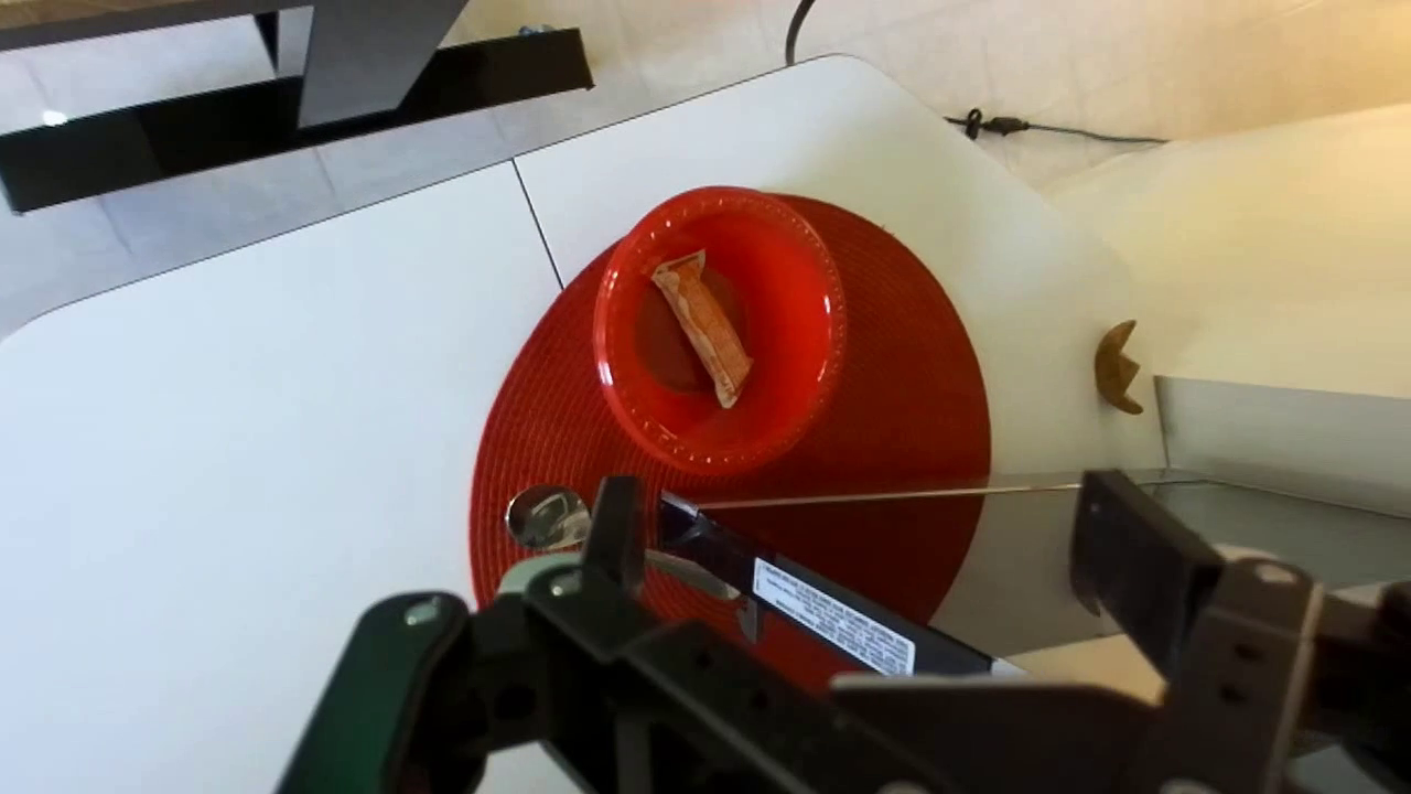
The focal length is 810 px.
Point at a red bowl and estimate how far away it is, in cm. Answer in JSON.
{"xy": [776, 285], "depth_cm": 45.4}
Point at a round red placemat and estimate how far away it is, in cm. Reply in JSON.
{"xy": [898, 437], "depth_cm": 54.2}
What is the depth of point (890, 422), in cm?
53.6
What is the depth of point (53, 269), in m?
0.850
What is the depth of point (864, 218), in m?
0.500
